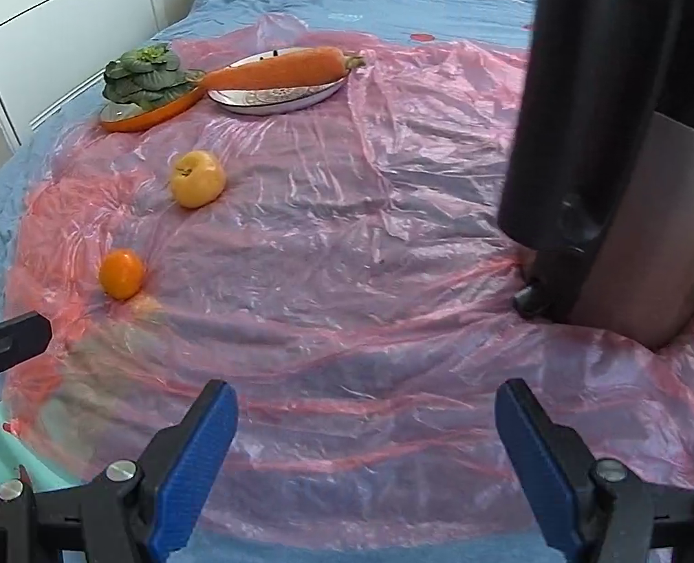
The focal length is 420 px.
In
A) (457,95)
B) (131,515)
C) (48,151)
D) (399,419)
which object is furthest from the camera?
(48,151)

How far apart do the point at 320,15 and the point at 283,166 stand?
584 millimetres

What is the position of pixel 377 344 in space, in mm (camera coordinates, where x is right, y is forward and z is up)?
(18, 242, -36)

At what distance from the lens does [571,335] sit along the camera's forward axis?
0.722ft

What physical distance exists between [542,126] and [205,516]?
0.776ft

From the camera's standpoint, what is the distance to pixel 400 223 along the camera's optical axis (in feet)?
1.01

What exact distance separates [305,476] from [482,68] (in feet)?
1.64

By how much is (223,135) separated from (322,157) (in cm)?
13.3

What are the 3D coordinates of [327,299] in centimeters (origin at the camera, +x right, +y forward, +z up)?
(-1.3, 27.7, -1.2)

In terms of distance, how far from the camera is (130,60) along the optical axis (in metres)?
0.47

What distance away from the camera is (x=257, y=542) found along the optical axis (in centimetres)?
17.9

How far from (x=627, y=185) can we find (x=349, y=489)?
20.2cm

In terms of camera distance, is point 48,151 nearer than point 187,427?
No

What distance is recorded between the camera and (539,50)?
118 millimetres

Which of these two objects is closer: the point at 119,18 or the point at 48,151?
the point at 48,151

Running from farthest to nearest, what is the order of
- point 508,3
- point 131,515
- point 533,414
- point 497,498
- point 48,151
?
1. point 508,3
2. point 48,151
3. point 497,498
4. point 533,414
5. point 131,515

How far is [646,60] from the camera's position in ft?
0.40

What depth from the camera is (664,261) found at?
179mm

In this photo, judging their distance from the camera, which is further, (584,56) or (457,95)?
(457,95)

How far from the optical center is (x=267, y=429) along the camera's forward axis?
0.716 feet

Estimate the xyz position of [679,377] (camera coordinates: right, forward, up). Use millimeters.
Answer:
(204, 197, -61)

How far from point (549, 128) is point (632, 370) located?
15.7 centimetres

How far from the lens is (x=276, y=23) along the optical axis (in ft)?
1.97
